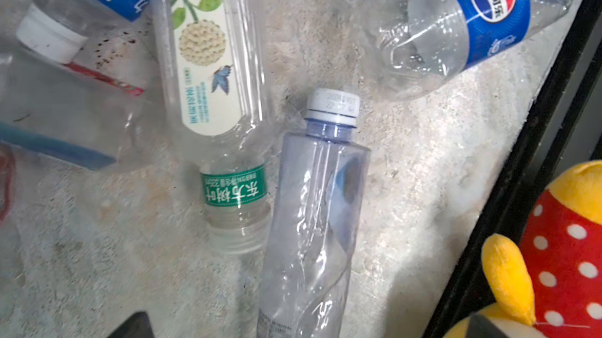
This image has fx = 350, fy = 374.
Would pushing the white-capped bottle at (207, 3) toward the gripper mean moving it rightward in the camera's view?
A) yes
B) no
A) yes
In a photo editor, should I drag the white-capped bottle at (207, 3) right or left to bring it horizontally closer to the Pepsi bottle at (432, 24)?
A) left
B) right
B) right
